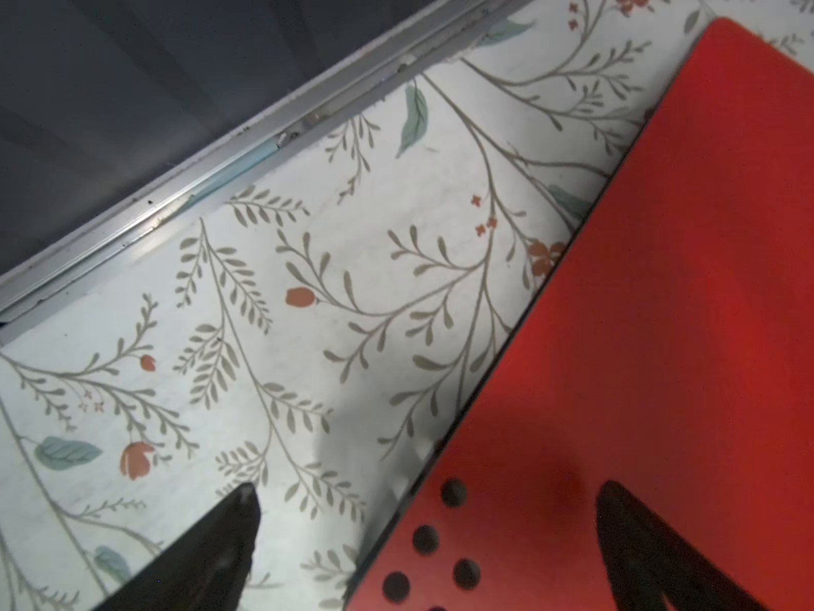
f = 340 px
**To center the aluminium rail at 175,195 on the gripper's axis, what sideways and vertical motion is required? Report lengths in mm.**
Left by 97mm; up by 64mm

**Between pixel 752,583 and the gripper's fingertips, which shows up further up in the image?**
The gripper's fingertips

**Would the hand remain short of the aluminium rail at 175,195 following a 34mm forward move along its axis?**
Yes

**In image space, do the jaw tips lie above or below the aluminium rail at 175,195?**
Below

